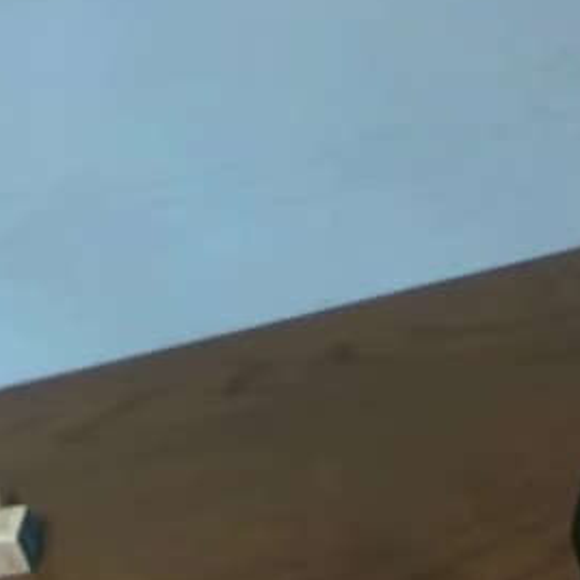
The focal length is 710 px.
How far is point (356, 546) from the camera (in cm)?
40.5
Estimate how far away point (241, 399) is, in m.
0.560
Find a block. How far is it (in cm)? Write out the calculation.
Position in the image: (7, 542)
Opposite edges: (3, 510), (11, 574)
Apparent span = sqrt((11 - 3)^2 + (574 - 510)^2) = 64 px
Actual span ≈ 4.0 cm
Depth = focal length * actual span / apparent span = 710 * 4.0 / 64 = 44.4 cm
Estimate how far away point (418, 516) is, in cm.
41.5
